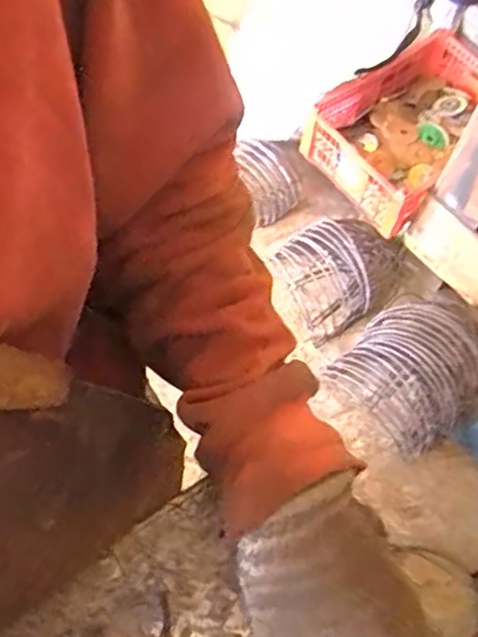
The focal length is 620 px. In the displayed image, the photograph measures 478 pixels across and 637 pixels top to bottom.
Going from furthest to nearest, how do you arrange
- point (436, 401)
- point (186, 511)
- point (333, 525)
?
point (436, 401) > point (186, 511) > point (333, 525)

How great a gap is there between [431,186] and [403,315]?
0.875ft

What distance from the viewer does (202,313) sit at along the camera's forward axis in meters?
0.333

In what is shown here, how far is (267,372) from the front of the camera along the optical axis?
331mm

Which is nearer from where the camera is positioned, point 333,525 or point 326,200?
point 333,525

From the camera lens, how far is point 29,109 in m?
0.188

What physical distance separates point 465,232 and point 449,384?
30.4 centimetres

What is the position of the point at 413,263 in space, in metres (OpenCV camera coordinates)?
(0.392, -0.124, 1.386)

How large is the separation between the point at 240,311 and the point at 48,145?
0.155 m

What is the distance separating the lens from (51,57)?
18.5 cm

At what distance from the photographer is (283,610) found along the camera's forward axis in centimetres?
30.7

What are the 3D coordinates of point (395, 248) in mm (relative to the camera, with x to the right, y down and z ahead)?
(358, -160, 1410)

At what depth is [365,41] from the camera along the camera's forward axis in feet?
4.751

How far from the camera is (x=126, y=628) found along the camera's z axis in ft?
1.264

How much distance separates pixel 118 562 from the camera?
397 mm

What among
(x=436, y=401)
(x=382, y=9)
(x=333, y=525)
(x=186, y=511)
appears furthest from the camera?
(x=382, y=9)

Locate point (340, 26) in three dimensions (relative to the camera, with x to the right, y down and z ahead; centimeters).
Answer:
(24.4, -70.0, 145.8)

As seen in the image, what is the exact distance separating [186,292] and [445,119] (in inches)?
49.64

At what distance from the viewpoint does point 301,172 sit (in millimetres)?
1508

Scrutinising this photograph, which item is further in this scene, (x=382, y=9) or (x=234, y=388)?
(x=382, y=9)

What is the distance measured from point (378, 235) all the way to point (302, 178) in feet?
0.807

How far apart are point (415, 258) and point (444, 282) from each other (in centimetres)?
8.9

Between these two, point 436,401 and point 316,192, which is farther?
point 316,192
